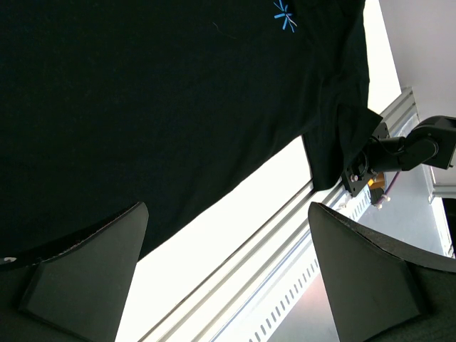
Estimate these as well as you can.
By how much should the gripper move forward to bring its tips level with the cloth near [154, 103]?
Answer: 14.7 centimetres more.
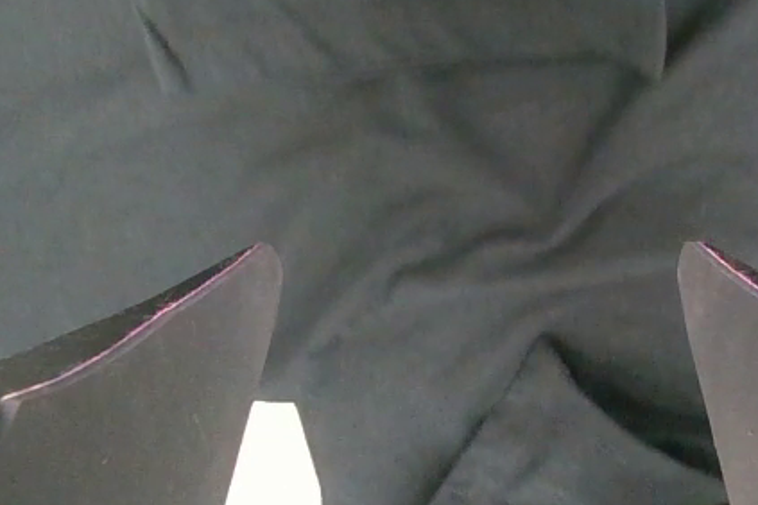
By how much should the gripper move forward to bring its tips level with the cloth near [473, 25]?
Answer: 12.1 centimetres more.
